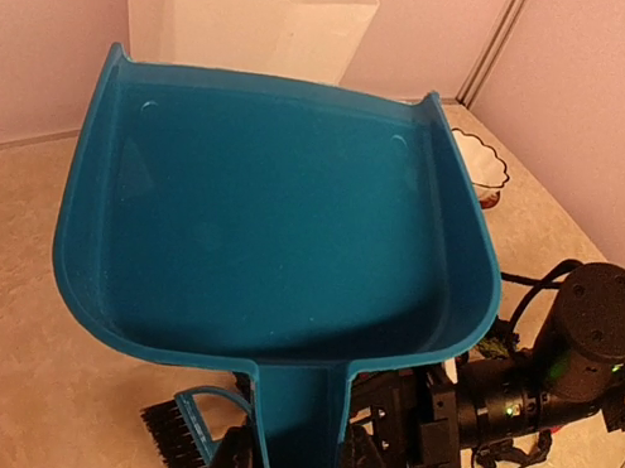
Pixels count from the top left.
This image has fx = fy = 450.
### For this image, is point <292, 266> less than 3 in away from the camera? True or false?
false

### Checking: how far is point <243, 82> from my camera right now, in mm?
149

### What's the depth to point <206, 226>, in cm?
12.2

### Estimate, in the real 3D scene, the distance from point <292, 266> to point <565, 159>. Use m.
0.881

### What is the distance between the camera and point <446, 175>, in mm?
146

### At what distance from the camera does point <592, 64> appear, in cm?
70.4

